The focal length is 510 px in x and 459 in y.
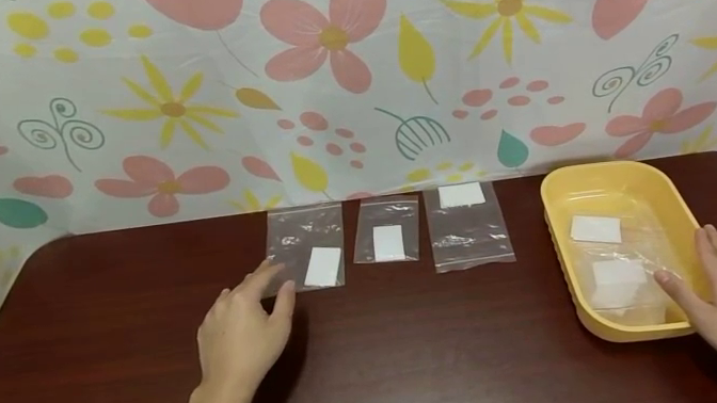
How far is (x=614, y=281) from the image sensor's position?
1.798 ft

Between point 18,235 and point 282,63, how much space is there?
470mm

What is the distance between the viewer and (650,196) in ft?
1.977

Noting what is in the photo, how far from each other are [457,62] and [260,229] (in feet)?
1.223

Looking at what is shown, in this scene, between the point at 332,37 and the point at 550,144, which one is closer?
the point at 332,37

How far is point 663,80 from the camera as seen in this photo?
0.538m

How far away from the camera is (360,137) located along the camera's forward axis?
62.7 cm

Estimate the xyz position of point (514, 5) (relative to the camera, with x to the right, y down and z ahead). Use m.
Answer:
(0.145, -0.206, 0.448)

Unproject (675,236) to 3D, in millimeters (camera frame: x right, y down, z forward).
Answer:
(376, 49, 556)

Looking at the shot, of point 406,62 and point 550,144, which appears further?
point 550,144

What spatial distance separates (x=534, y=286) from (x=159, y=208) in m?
0.509

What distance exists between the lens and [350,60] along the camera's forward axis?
524mm

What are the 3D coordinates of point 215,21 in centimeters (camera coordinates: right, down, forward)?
(-12.7, -18.0, 47.0)

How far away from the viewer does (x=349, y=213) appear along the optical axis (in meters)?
0.722

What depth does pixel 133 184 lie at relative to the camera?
2.234 feet

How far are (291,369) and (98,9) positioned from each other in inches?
17.04

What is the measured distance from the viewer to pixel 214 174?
67.5cm

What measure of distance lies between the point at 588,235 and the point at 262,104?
0.427m

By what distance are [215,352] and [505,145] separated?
0.417 m

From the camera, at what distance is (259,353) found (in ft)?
1.657
